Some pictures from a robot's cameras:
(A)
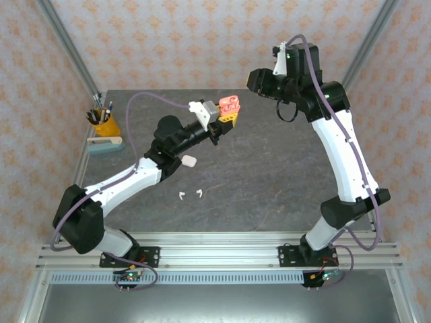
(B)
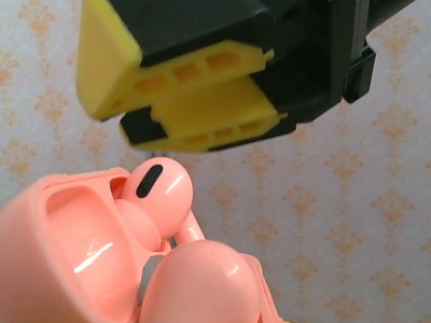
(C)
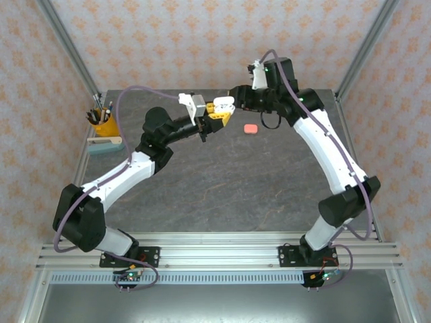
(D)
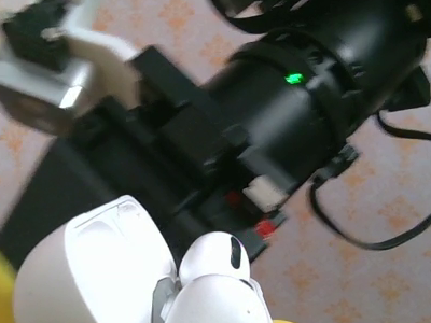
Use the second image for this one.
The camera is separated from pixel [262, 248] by 75cm.
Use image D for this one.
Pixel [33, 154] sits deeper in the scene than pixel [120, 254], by 63cm.
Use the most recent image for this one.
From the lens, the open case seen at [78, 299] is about 5cm away.
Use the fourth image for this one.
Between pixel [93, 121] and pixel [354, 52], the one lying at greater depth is pixel [354, 52].
